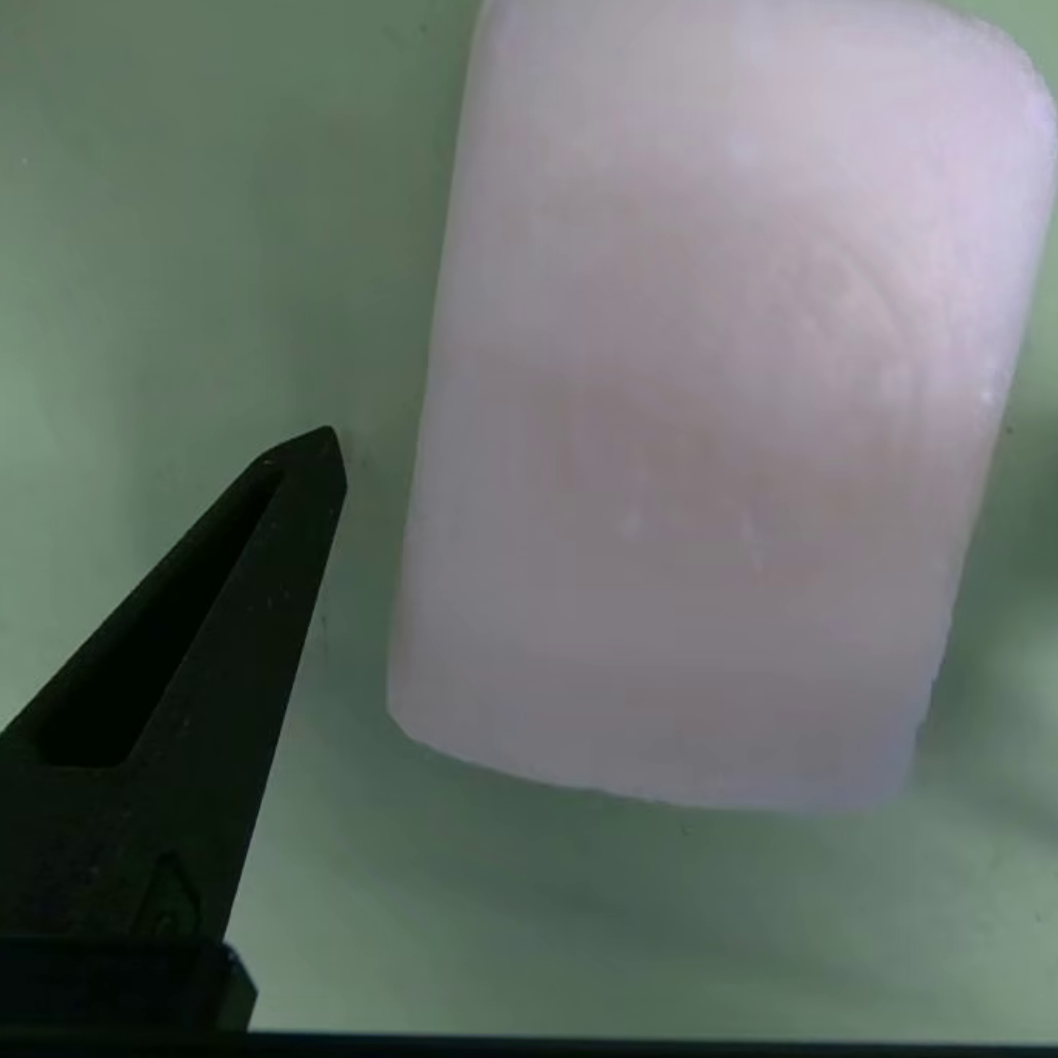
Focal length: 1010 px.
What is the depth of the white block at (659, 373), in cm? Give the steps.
Actual size: about 6.2 cm
Edges: (431, 335), (999, 431)
Size in the image = sqrt((999 - 431)^2 + (431 - 335)^2) = 576 px
Depth = focal length * actual size / size in the image = 1010 * 6.2 / 576 = 10.9 cm
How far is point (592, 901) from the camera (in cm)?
14.4
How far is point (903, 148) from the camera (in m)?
0.101
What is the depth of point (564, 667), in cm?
10.9
